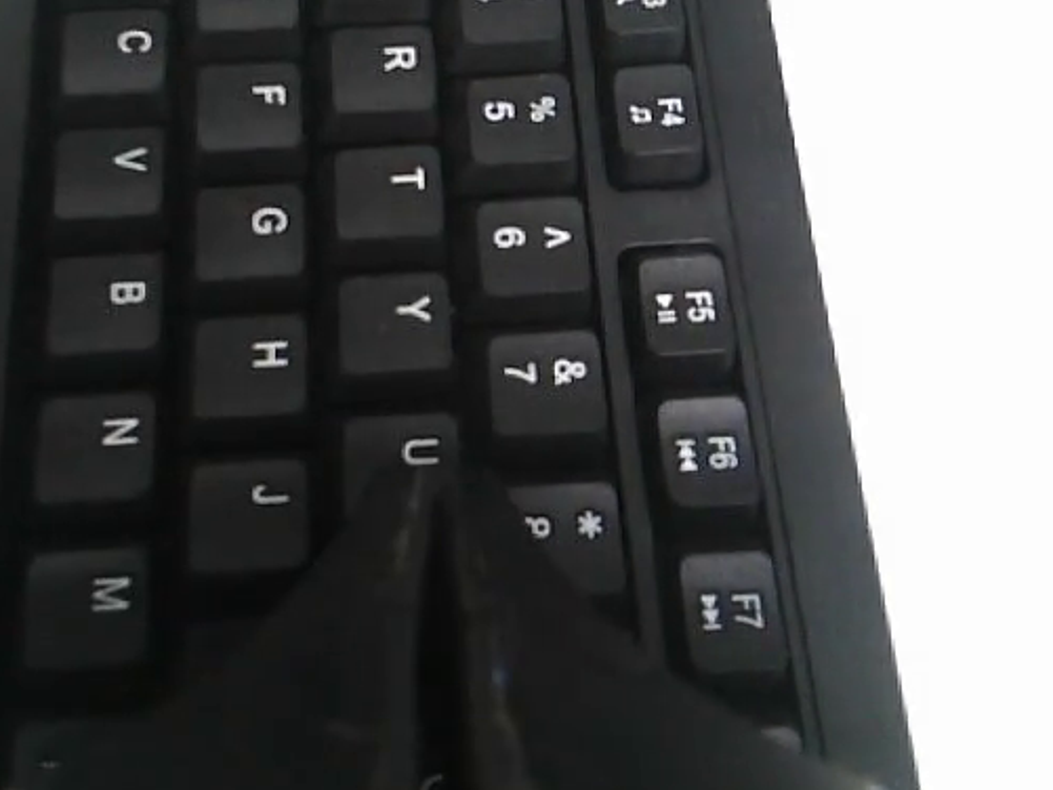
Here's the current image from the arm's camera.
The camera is 14.5 centimetres above the table.
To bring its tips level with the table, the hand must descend 2.1 centimetres.
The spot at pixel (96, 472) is 1.8 centimetres above the table.
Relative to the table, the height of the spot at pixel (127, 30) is 1.7 centimetres.
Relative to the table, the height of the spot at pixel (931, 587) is 0.0 centimetres.
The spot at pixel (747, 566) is 1.7 centimetres above the table.
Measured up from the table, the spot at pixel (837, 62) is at 0.0 centimetres.
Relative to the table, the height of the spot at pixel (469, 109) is 1.7 centimetres.
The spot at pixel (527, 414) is 1.7 centimetres above the table.
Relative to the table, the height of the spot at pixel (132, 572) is 1.8 centimetres.
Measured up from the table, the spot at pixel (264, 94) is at 1.7 centimetres.
